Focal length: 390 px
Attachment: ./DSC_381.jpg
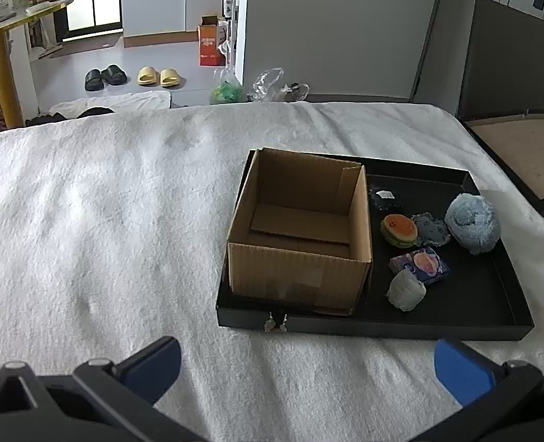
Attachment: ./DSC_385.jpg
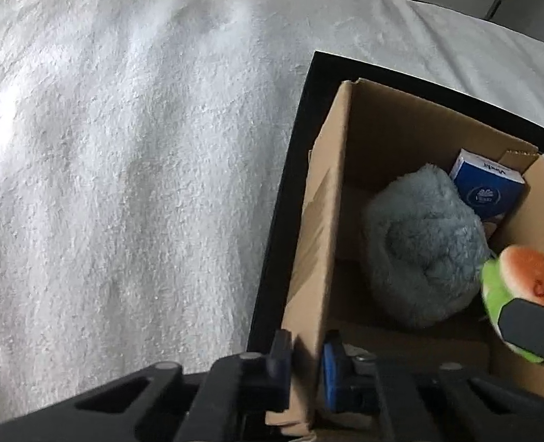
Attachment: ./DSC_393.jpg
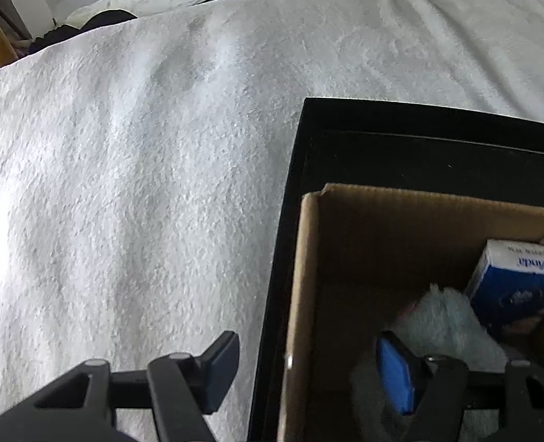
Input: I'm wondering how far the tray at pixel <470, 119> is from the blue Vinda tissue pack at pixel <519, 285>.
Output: 16.5 centimeters.
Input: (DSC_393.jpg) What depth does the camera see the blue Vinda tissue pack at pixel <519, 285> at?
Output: 15.9 centimeters.
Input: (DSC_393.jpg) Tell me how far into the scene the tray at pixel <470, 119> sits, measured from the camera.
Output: 27.3 centimeters.
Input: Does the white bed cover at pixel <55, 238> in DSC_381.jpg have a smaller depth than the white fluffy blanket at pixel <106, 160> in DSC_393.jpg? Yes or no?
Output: No.
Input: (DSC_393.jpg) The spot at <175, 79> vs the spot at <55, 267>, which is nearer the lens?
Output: The spot at <55, 267>.
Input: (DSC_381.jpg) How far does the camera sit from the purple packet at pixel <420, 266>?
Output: 48.8 centimeters.
